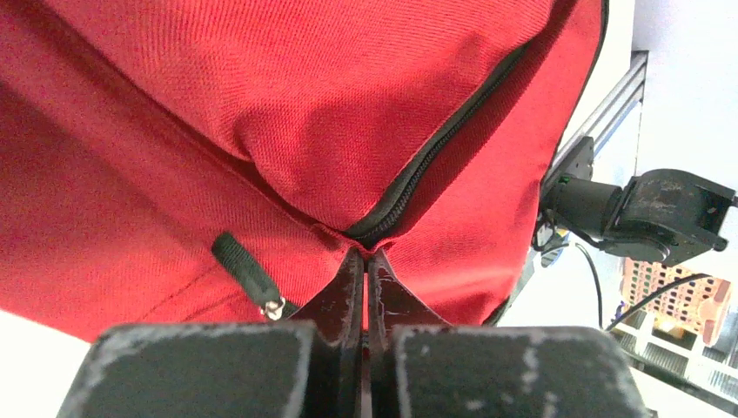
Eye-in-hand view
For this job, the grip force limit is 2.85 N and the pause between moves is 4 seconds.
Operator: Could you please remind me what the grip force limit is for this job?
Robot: The grip force limit for this job is 2.85 N.
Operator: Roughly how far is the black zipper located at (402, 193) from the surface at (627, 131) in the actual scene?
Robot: about 60.8 cm
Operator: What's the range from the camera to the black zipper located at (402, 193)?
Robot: about 14.7 cm
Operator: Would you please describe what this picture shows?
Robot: A dark two-fingered gripper is at a piece of red fabric with a black zipper, with a black mechanical device and a beige perforated object in the background at the right.
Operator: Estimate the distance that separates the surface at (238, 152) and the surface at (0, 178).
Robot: about 6.0 cm
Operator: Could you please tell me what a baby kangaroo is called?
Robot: A joey
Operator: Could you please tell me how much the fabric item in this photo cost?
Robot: I'm sorry, but I can't tell the price of the fabric item from a photo.
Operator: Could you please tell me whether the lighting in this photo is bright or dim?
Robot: Bright
